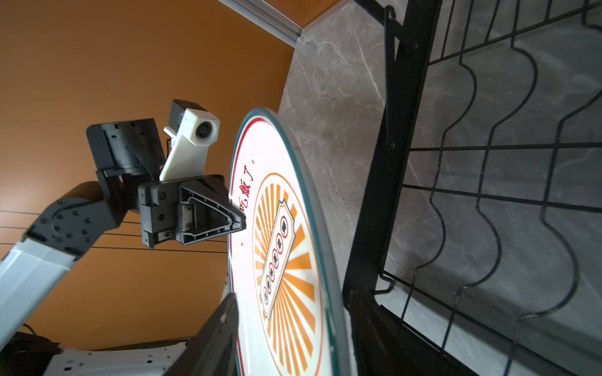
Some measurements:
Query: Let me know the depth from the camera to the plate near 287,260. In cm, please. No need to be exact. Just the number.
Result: 13
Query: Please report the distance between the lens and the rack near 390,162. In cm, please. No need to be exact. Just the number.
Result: 22
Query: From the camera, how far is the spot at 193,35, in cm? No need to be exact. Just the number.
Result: 55
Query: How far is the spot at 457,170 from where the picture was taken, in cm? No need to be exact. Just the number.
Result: 21
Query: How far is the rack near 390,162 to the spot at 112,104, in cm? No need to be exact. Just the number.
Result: 64
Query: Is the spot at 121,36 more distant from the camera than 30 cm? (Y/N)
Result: Y
